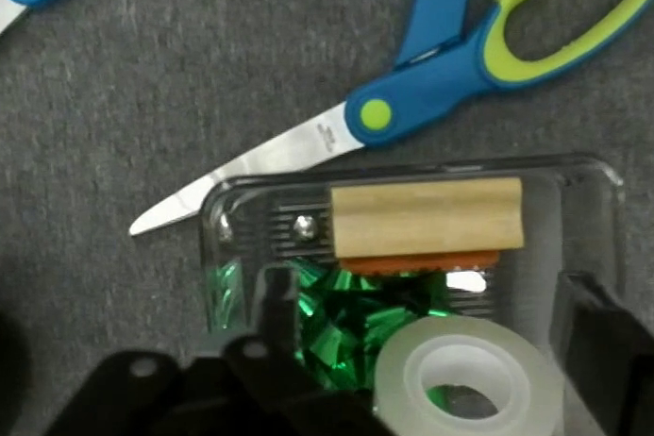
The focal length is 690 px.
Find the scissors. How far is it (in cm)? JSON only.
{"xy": [422, 94], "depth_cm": 22.3}
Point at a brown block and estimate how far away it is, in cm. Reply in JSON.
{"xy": [426, 217], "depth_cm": 18.5}
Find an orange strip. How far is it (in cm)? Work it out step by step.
Location: (417, 263)
Edge pixels: (345, 267), (496, 259)
Span in pixels = √((496 − 345)² + (267 − 259)²) = 151 px
Actual span ≈ 4.3 cm
Distance from the camera = focal length × actual span ÷ span in pixels = 690 × 4.3 ÷ 151 = 19.6 cm
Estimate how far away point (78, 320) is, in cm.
24.9
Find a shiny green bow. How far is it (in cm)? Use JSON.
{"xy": [330, 343], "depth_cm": 22.3}
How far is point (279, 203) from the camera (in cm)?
23.5
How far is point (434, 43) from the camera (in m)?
0.221
